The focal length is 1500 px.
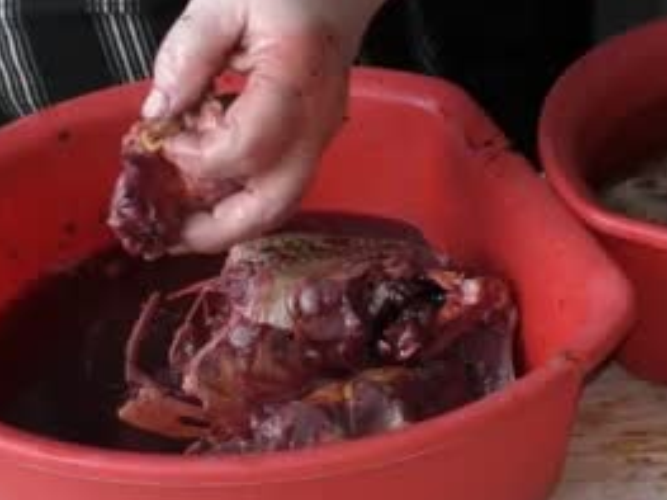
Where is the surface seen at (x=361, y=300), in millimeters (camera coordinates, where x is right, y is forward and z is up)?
(13, 678, -23)

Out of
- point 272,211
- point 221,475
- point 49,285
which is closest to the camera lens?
point 221,475

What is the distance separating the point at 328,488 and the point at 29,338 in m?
0.24

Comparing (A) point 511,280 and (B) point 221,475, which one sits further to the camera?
(A) point 511,280

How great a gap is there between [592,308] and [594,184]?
16cm

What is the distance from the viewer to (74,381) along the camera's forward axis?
70 cm

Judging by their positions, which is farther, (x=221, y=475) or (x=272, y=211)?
(x=272, y=211)

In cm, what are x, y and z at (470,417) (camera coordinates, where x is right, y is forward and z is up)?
(5, 56, -6)

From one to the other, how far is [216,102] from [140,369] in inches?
5.5

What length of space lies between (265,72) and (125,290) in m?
0.19

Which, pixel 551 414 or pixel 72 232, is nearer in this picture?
pixel 551 414

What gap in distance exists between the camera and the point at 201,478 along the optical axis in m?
0.55

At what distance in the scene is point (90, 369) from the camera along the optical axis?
0.71 m

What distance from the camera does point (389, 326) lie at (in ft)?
2.21

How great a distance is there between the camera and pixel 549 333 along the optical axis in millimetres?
663

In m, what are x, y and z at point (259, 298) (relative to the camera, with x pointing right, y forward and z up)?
(-0.03, 0.69, -0.02)

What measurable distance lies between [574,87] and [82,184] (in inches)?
10.4

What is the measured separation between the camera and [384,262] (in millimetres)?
700

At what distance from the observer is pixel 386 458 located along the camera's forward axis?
553 mm

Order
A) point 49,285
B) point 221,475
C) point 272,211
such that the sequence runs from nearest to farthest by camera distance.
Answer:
point 221,475 → point 272,211 → point 49,285

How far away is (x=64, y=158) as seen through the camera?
0.79 m

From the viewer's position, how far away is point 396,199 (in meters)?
0.82

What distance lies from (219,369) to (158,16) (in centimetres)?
36
